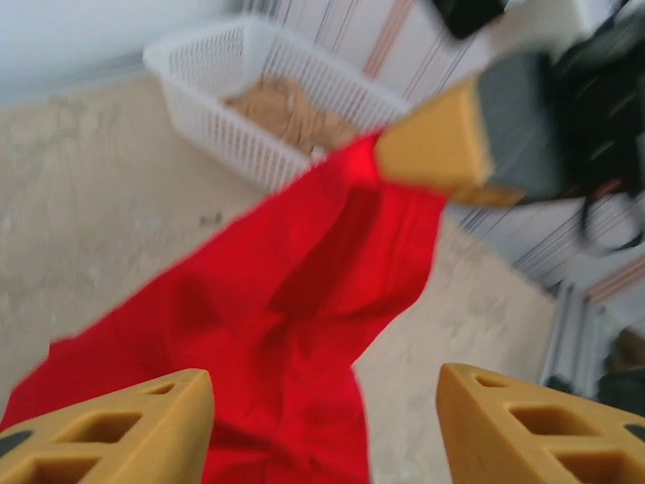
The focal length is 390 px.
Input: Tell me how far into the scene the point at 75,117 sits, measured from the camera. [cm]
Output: Roughly 49.1 cm.
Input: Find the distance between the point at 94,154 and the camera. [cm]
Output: 46.6 cm.
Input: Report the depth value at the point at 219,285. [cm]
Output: Its depth is about 16.9 cm.
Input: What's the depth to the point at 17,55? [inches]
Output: I'd estimate 20.9 in.
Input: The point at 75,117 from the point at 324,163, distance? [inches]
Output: My estimate is 18.7 in.
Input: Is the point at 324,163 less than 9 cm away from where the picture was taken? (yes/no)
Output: No
